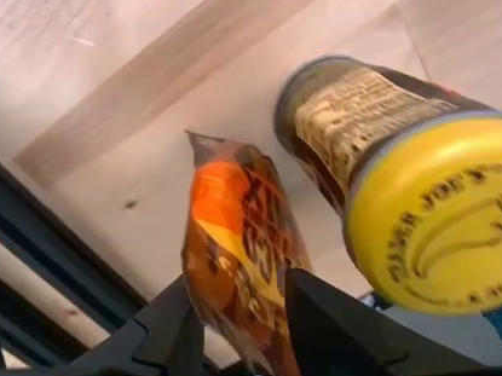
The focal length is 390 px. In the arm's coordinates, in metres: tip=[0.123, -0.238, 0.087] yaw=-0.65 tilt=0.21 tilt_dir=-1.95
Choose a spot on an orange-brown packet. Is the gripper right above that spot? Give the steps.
Orange-brown packet: pixel (243, 244)
Going straight down, the gripper lands at: (239, 287)
Offset right in the image ~ 0.002 m
Offset up in the image ~ 0.011 m
Image right, in the arm's axes = (cos(yaw), sin(yaw)) = (cos(-0.65), sin(-0.65)) = (0.796, -0.605)
Image up, in the arm's axes = (-sin(yaw), cos(yaw)) = (0.605, 0.796)
Move = offset right * image right + offset up * image up = 0.002 * (0.796, -0.605) + 0.011 * (0.605, 0.796) = (0.008, 0.008) m
Goal = tip + move = (0.123, -0.238) + (0.008, 0.008) = (0.131, -0.230) m
Distance to move = sqrt(0.008**2 + 0.008**2) = 0.011 m
Lined up (within 0.02 m)? 0.011 < 0.02, so yes
